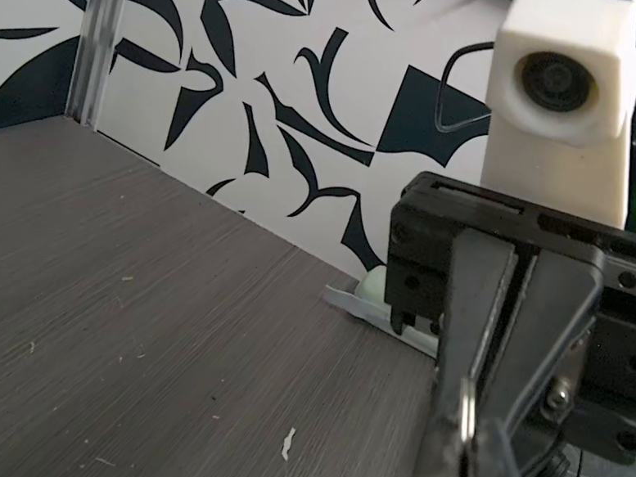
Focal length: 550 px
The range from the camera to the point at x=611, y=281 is 6.3 inches.
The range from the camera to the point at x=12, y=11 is 32.5 inches.
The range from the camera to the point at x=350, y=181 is 34.1 inches.
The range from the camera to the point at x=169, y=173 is 39.1 inches.
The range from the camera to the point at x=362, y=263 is 35.8 inches.
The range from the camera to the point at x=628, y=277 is 6.3 inches.
